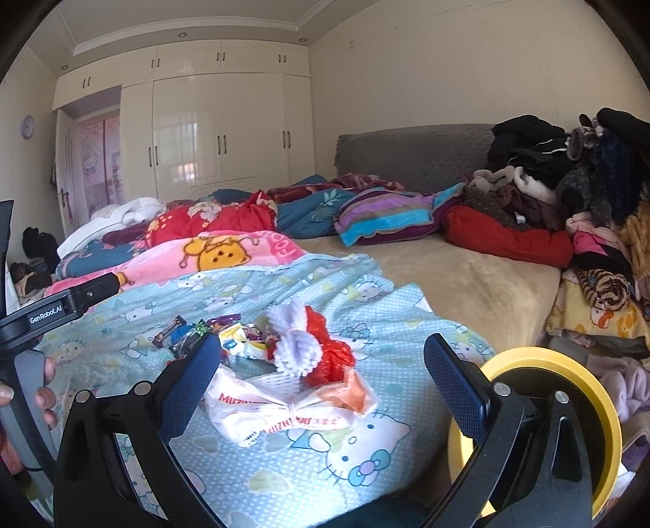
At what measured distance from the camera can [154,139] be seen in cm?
195.3

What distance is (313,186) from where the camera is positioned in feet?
4.925

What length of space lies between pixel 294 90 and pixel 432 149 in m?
2.143

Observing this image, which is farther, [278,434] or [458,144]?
[458,144]

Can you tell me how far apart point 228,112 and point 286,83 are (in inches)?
33.60

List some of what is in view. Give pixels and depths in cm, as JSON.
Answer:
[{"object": "pink cartoon blanket", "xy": [228, 252], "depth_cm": 66.5}, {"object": "striped pillow", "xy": [389, 215], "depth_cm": 82.8}, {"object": "red plastic bag", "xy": [331, 358], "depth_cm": 27.9}]

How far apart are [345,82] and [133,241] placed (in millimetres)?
2568

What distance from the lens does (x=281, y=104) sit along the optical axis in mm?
2570

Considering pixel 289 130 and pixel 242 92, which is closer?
pixel 242 92

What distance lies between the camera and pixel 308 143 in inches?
116.06

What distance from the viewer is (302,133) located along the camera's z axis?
2.851 meters

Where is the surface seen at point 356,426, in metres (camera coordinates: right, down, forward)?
(0.036, 0.171, 0.225)

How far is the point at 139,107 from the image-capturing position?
1.697 metres

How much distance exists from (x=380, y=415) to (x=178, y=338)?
32.1 centimetres

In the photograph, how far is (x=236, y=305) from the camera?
1.514ft

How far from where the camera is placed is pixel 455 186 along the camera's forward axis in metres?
0.886

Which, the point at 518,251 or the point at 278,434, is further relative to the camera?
the point at 518,251

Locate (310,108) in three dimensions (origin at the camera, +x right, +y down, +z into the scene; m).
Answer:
(-0.159, -2.072, 2.790)
